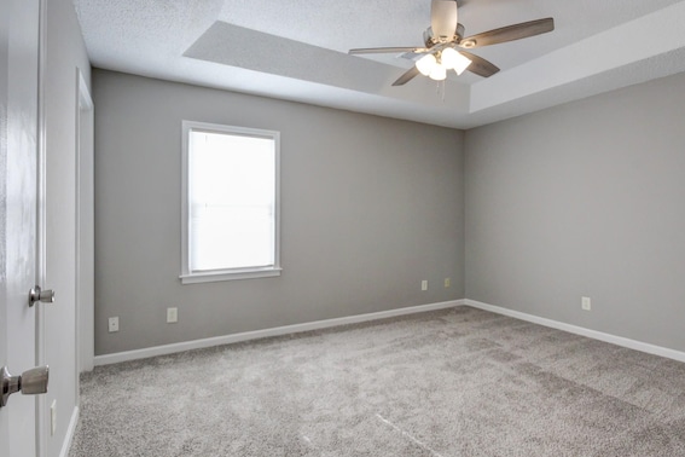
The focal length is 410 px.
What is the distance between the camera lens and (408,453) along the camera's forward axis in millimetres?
2077

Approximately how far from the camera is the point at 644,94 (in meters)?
3.54

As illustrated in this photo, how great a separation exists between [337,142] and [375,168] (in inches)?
22.0

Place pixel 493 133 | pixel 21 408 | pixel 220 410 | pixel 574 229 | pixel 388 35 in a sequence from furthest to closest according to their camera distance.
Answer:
pixel 493 133
pixel 574 229
pixel 388 35
pixel 220 410
pixel 21 408

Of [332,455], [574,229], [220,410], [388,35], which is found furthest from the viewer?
[574,229]

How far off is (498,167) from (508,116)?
61 centimetres

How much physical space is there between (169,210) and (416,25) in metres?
2.54

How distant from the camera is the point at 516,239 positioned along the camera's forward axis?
4761mm

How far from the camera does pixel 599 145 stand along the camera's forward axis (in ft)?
12.8

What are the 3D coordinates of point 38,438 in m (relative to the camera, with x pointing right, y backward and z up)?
(-1.10, -1.52, -0.76)

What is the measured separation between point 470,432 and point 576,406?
815 mm

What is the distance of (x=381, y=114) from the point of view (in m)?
4.67

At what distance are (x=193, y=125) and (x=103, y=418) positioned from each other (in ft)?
7.81

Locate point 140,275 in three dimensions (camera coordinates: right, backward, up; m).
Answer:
(-1.70, -3.52, -0.39)

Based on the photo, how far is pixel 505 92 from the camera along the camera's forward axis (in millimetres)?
4145

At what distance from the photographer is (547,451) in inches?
81.5

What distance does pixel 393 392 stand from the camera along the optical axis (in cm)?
279

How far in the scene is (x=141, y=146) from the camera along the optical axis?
351 centimetres

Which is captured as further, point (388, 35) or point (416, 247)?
point (416, 247)

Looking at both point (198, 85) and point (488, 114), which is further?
point (488, 114)

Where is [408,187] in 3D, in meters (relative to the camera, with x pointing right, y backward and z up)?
(0.82, -4.99, 0.50)

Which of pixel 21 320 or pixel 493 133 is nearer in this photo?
pixel 21 320

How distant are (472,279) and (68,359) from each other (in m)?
4.47
